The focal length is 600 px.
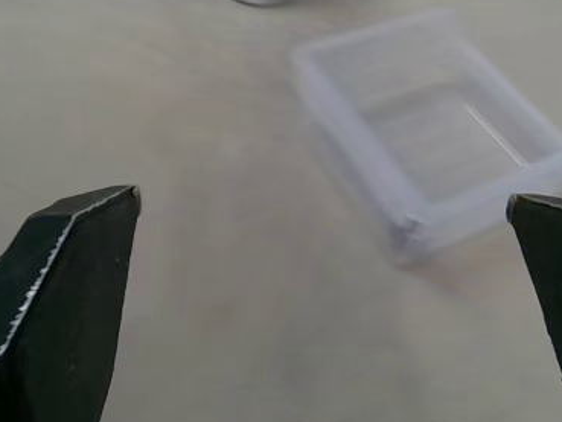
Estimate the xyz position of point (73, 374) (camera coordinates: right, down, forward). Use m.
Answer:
(-0.025, 0.019, 0.073)

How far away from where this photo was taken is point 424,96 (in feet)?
0.967

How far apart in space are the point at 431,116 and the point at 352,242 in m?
0.081

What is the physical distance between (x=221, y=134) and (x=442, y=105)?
0.110 metres

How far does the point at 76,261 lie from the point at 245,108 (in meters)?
0.226

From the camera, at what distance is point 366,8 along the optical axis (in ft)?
1.129

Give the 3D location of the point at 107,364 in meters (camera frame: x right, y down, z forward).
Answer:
(-0.025, 0.022, 0.088)

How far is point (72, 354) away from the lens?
2.86 inches

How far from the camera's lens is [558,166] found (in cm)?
26.4

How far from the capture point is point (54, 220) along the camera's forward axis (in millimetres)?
75

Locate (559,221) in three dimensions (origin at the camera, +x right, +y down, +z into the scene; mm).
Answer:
(41, 1, 89)

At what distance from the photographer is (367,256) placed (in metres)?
0.248

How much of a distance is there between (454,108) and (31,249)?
0.848 ft

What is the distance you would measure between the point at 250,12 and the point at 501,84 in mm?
144

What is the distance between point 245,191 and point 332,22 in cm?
13.0

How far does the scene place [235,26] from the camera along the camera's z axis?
1.083 ft

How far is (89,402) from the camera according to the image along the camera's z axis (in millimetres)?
79

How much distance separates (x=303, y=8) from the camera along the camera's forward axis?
0.341 m
